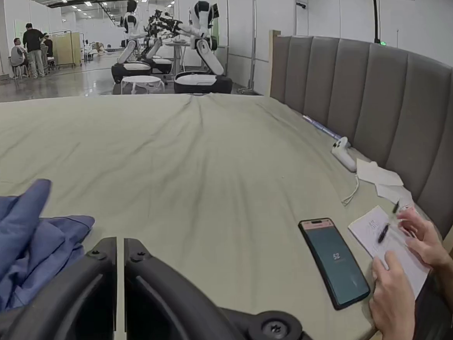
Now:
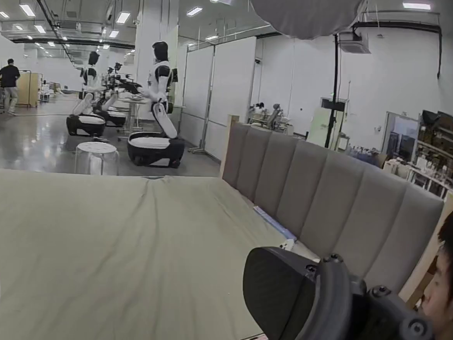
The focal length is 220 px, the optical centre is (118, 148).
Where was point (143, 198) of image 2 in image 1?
[187, 105]
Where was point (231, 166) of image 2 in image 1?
[277, 81]
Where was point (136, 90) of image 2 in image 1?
[177, 28]
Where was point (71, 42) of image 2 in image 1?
[108, 0]
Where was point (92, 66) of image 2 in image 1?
[131, 13]
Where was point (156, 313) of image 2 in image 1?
[199, 186]
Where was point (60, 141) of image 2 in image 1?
[107, 89]
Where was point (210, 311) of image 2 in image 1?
[263, 189]
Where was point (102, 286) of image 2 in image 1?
[139, 162]
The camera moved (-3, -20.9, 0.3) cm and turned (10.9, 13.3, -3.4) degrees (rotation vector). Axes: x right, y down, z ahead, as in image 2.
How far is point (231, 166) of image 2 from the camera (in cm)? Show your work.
Same point in image 1: (277, 81)
Lens distortion: too large to triangulate
Estimated depth ≈ 113.4 cm
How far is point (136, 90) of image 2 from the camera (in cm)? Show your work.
Same point in image 1: (177, 28)
Lens distortion: too large to triangulate
Estimated depth ≈ 247.7 cm
